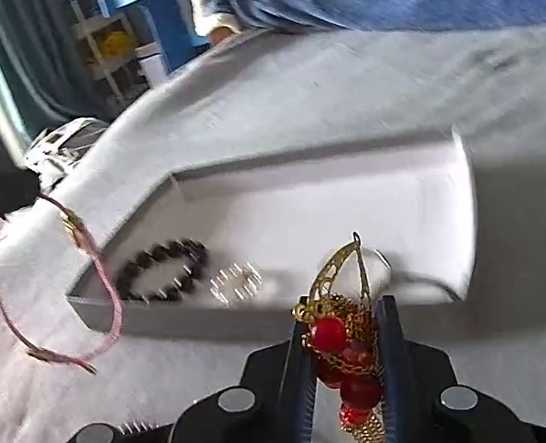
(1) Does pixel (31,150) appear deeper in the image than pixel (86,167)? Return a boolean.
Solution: True
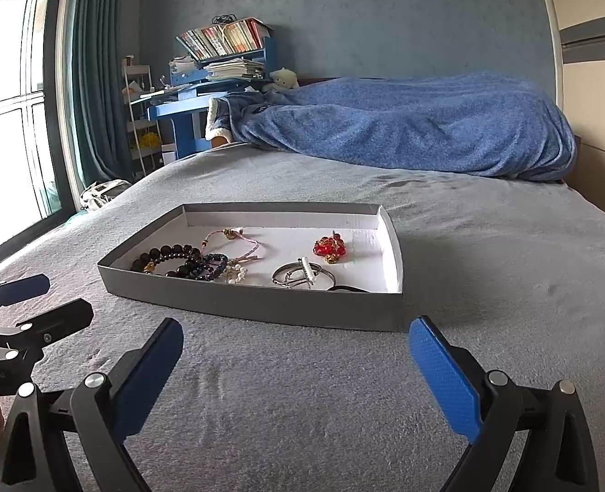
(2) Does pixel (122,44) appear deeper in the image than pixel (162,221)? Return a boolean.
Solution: True
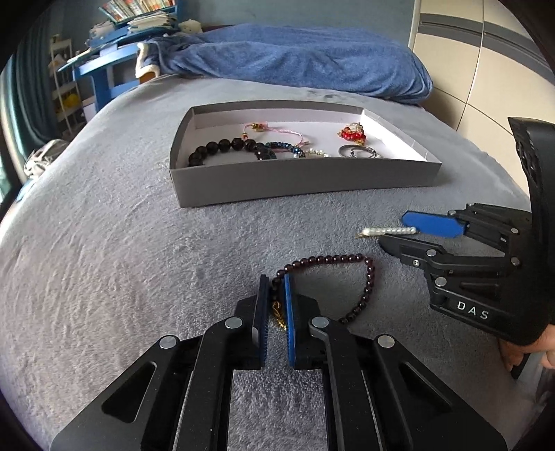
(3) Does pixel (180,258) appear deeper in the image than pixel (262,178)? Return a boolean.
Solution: False
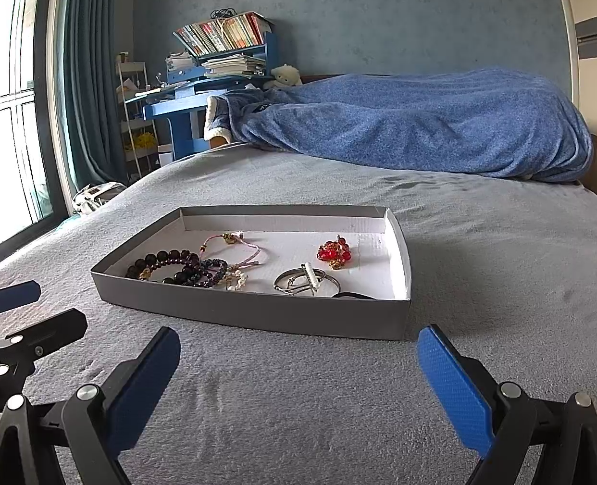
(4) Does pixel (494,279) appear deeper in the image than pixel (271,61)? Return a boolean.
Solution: False
